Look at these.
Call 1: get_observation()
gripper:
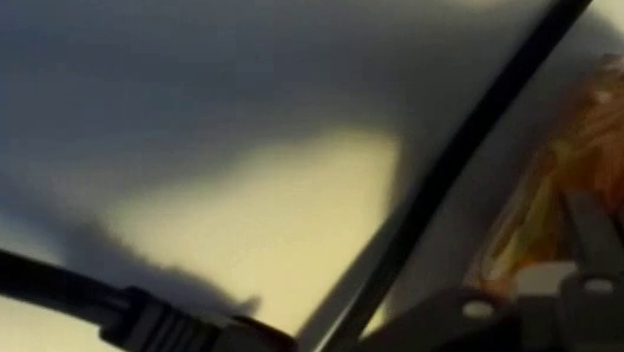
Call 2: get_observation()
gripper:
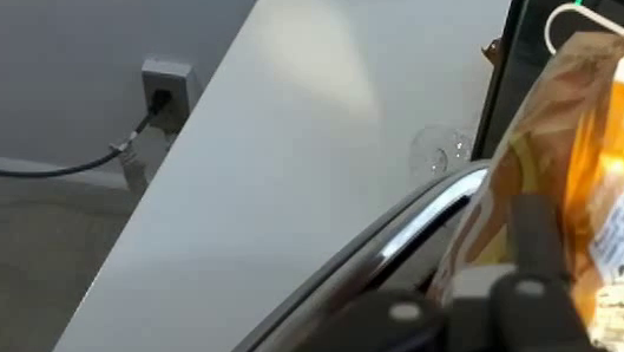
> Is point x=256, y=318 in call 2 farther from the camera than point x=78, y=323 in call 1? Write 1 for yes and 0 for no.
1
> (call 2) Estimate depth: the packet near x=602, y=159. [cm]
17.9
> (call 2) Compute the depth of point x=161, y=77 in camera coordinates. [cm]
139.4
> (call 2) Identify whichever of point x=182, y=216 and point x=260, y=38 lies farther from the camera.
point x=260, y=38
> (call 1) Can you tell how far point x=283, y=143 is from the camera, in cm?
19.8
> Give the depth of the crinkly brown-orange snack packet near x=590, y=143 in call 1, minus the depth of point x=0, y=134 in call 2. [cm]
-139.7
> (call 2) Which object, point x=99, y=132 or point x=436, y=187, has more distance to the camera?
point x=99, y=132
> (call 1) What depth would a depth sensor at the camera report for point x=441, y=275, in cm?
22.7
